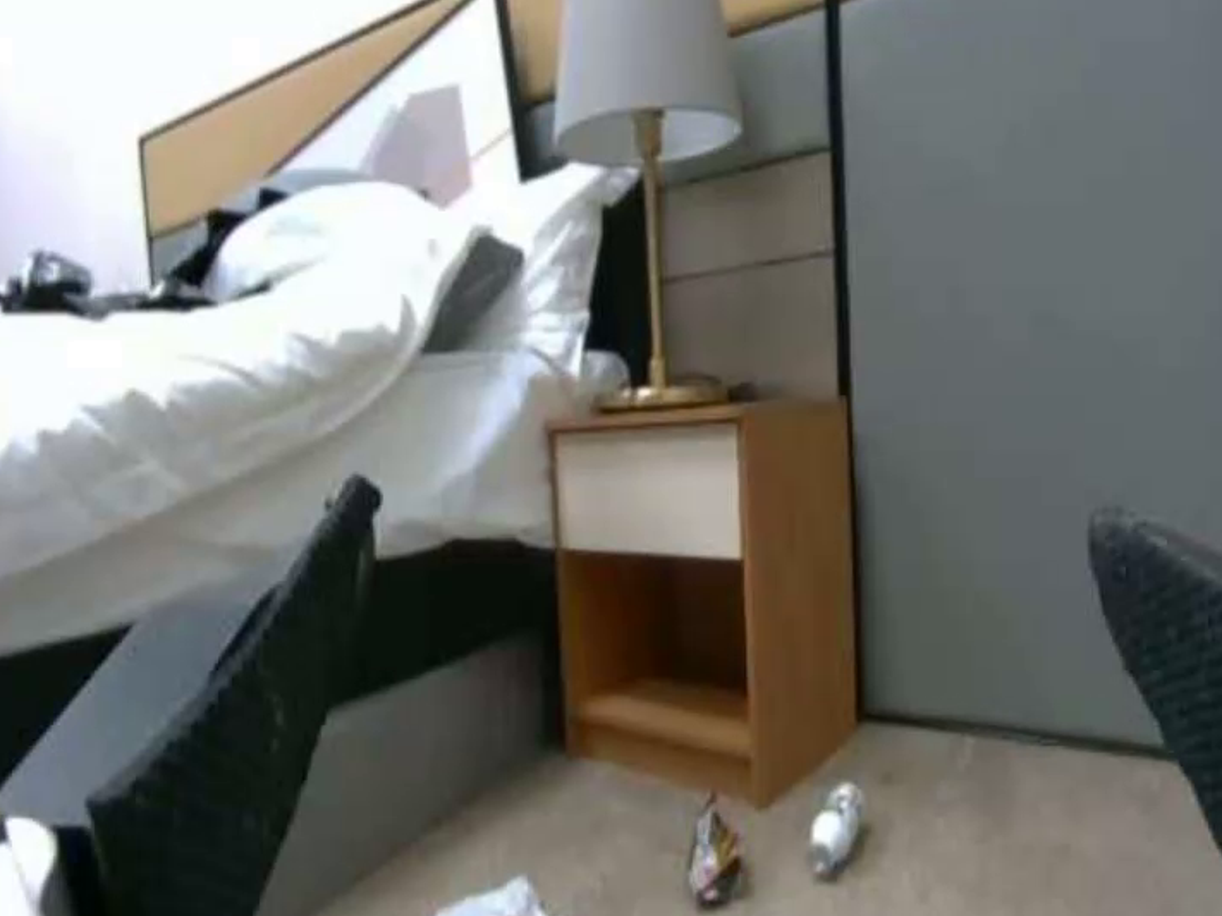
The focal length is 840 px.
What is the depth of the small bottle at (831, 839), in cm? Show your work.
Real span ≈ 10.8 cm
Opposite edges: (815, 872), (857, 787)
Span in the image = √((857 − 815)² + (872 − 787)²) = 95 px
Distance = focal length × real span / span in the image = 840 × 10.8 / 95 = 95.5 cm
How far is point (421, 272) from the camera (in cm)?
116.8
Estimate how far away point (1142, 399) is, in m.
1.185
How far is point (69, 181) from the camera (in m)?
2.832
